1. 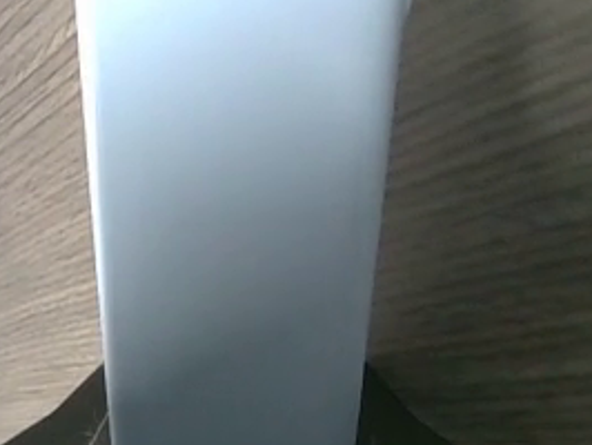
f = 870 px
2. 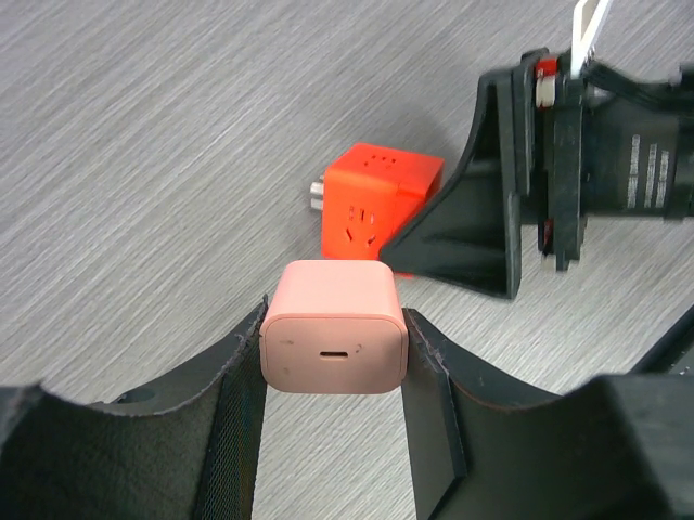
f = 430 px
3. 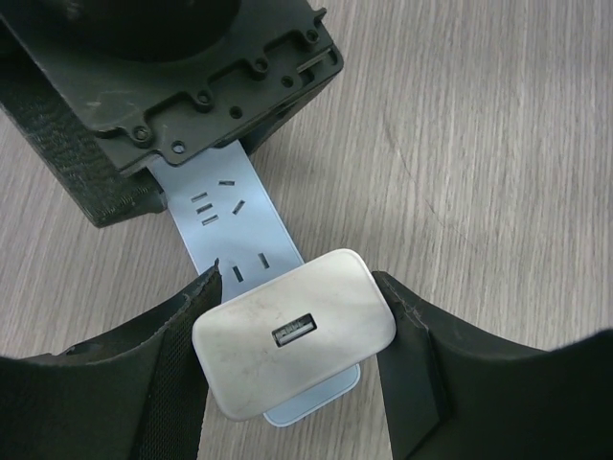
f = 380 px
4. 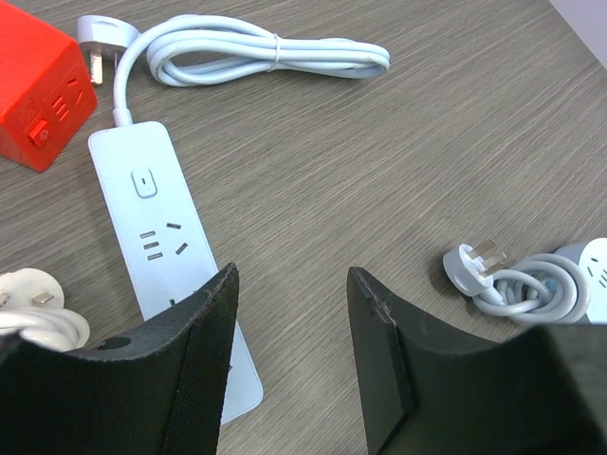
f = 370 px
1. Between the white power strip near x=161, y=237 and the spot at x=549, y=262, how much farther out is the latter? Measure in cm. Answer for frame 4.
The spot at x=549, y=262 is farther by 7.1 centimeters.
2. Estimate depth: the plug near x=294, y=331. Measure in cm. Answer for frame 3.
Roughly 9.9 centimeters from the viewpoint.
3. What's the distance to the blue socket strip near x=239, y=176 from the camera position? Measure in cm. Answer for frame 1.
7.6 centimeters or so.
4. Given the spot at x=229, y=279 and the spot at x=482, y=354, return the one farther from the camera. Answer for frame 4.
It's the spot at x=229, y=279.
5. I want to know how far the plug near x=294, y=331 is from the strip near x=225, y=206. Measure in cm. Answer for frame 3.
Approximately 9.1 centimeters.
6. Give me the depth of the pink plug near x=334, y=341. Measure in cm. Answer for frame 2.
The depth is 12.0 centimeters.
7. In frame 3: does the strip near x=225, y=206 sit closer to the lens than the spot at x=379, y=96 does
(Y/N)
Y
